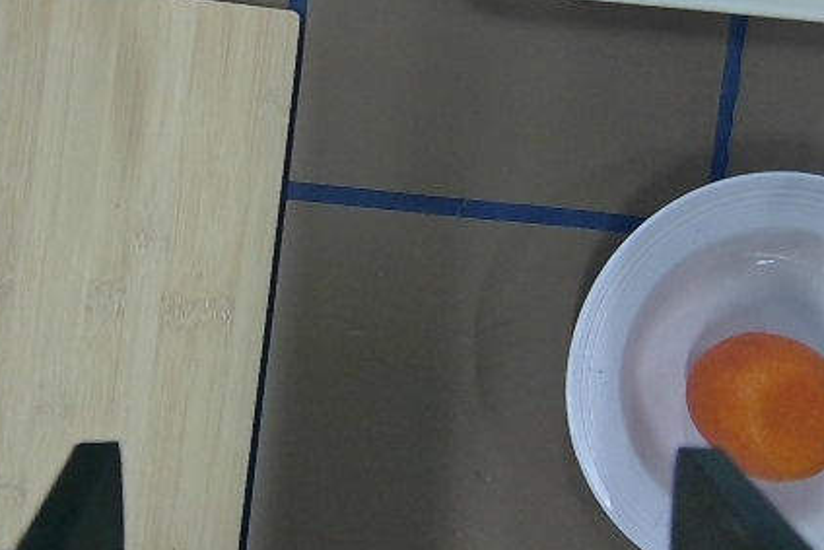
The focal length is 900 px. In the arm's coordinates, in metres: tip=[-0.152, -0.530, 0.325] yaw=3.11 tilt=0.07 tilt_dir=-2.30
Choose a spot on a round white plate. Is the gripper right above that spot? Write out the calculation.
Round white plate: pixel (803, 257)
Where the gripper would land: (314, 230)
Gap right in the picture ~ 0.266 m
Gap up in the picture ~ -0.018 m
Picture right, in the arm's axes = (cos(yaw), sin(yaw)) = (cos(3.11), sin(3.11)) = (-1.000, 0.032)
Picture up, in the arm's axes = (-sin(yaw), cos(yaw)) = (-0.032, -1.000)
Move = gap right * picture right + gap up * picture up = 0.266 * (-1.000, 0.032) + (-0.018) * (-0.032, -1.000) = (-0.265, 0.027) m
Goal = tip + move = (-0.152, -0.530) + (-0.265, 0.027) = (-0.417, -0.503) m
Length of the move = sqrt((-0.265)**2 + 0.027**2) = 0.266 m
Lined up (within 0.02 m)? 0.266 >= 0.02, so no
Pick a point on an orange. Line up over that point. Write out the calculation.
Orange: pixel (768, 403)
Where the gripper would land: (314, 230)
Gap right in the picture ~ 0.219 m
Gap up in the picture ~ -0.080 m
Picture right, in the arm's axes = (cos(yaw), sin(yaw)) = (cos(3.11), sin(3.11)) = (-1.000, 0.032)
Picture up, in the arm's axes = (-sin(yaw), cos(yaw)) = (-0.032, -1.000)
Move = gap right * picture right + gap up * picture up = 0.219 * (-1.000, 0.032) + (-0.080) * (-0.032, -1.000) = (-0.216, 0.087) m
Goal = tip + move = (-0.152, -0.530) + (-0.216, 0.087) = (-0.368, -0.443) m
Length of the move = sqrt((-0.216)**2 + 0.087**2) = 0.233 m
Lined up to begin with (within 0.02 m)? 0.233 >= 0.02, so no
